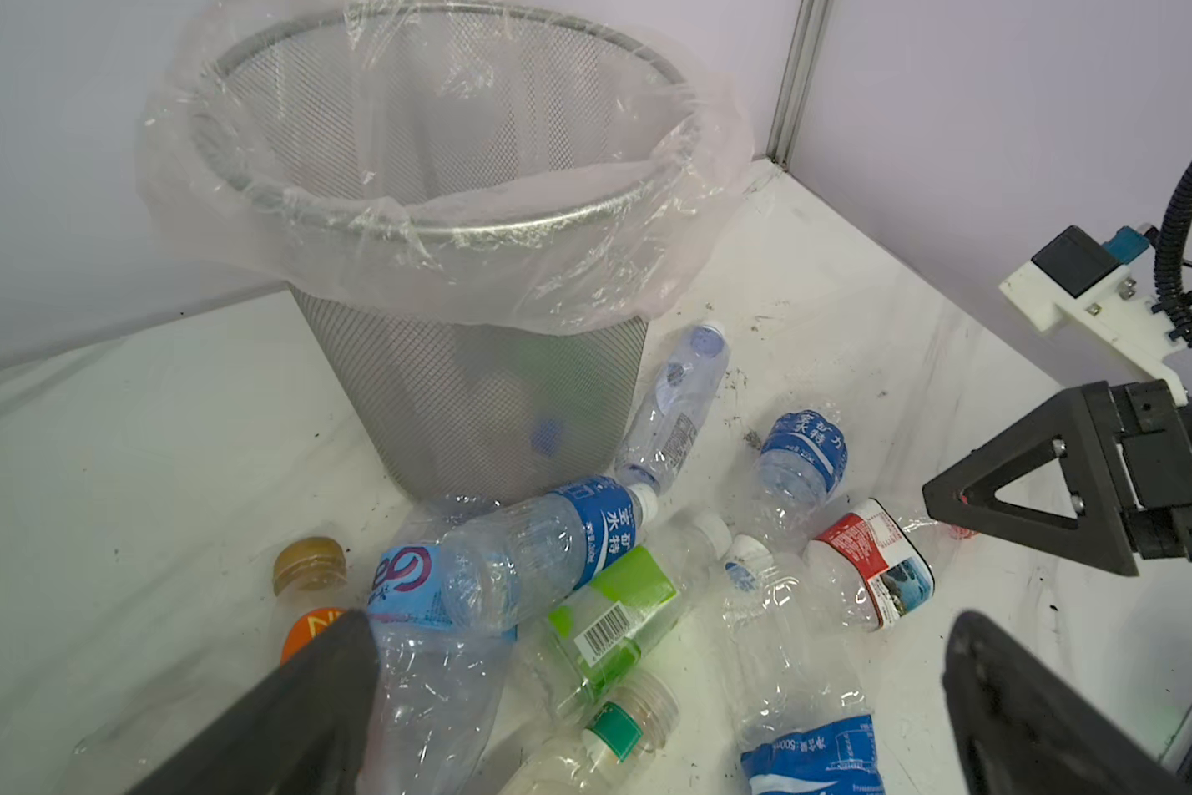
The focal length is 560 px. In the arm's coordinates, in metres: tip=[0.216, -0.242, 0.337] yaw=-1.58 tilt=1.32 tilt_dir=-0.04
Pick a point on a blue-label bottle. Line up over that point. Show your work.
Blue-label bottle: pixel (540, 552)
Where the gripper would land: below the image
Error right in the image ≈ -0.046 m
Error up in the image ≈ 0.140 m
Image right, in the arm's axes = (cos(yaw), sin(yaw)) = (cos(-1.58), sin(-1.58)) = (-0.009, -1.000)
Image up, in the arm's axes = (-sin(yaw), cos(yaw)) = (1.000, -0.009)
Move = error right · image right + error up · image up = -0.046 · (-0.009, -1.000) + 0.140 · (1.000, -0.009) = (0.140, 0.045) m
New position = tip + move = (0.216, -0.242) + (0.140, 0.045) = (0.356, -0.197) m
Distance to move = √(0.140² + 0.045²) = 0.147 m
Lined up already (within 0.02 m)? 0.147 ≥ 0.02, so no
